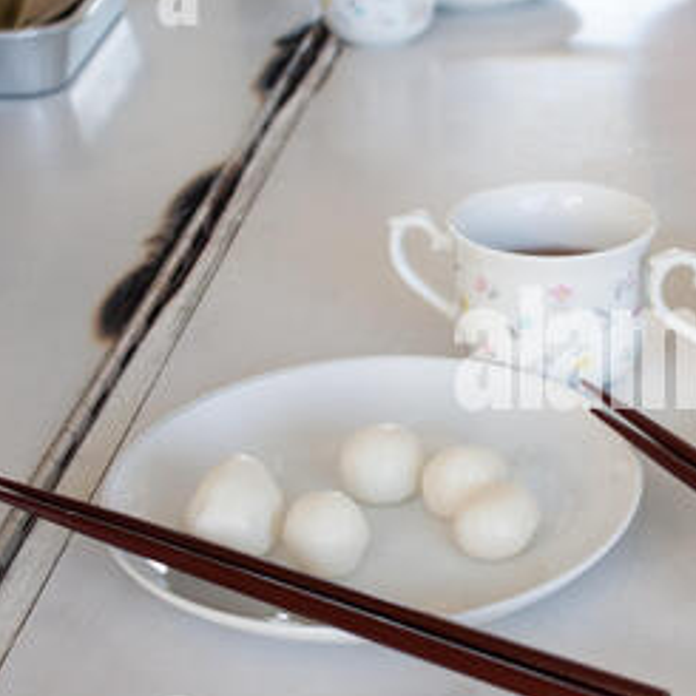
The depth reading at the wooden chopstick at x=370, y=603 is 602 mm.
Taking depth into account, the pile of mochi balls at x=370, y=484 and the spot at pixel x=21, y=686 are 133 mm apart.
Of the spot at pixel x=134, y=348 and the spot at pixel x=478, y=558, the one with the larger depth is the spot at pixel x=134, y=348.
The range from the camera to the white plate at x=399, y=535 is 677 mm.
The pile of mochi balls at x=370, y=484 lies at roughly 683 mm from the camera.
